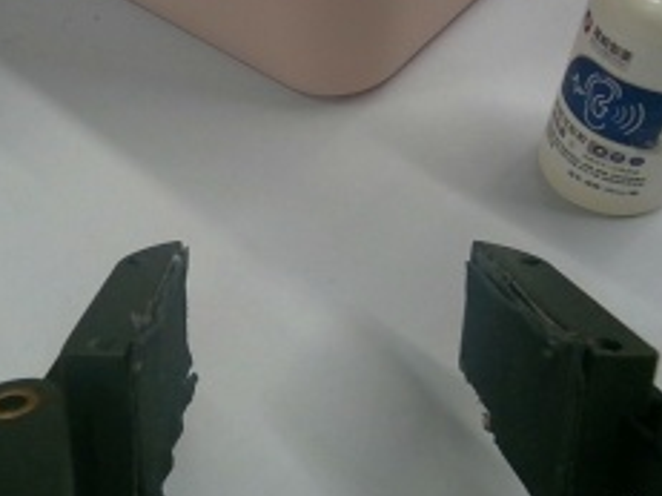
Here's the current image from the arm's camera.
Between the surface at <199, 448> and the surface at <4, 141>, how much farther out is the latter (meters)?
0.047

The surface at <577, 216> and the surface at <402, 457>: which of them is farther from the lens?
surface at <577, 216>

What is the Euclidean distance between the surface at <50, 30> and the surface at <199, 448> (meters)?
0.147

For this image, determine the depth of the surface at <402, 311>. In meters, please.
0.134

